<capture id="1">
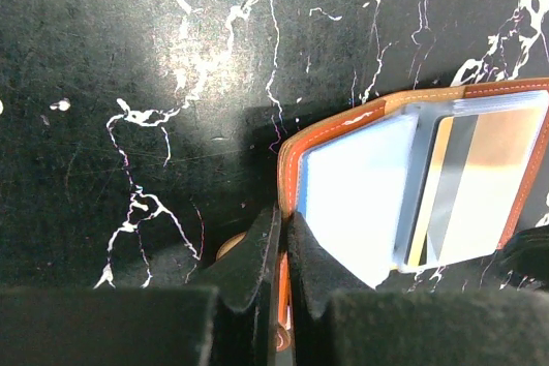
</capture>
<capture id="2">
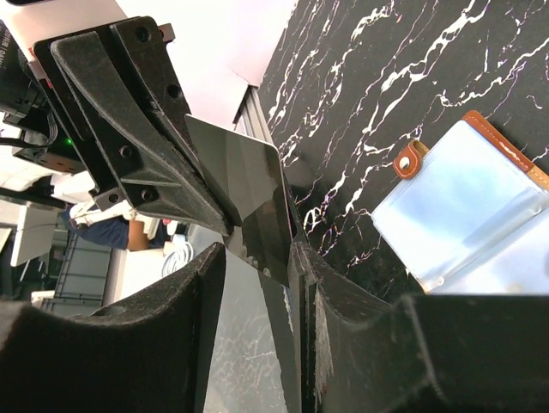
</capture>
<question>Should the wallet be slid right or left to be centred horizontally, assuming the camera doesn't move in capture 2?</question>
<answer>left</answer>
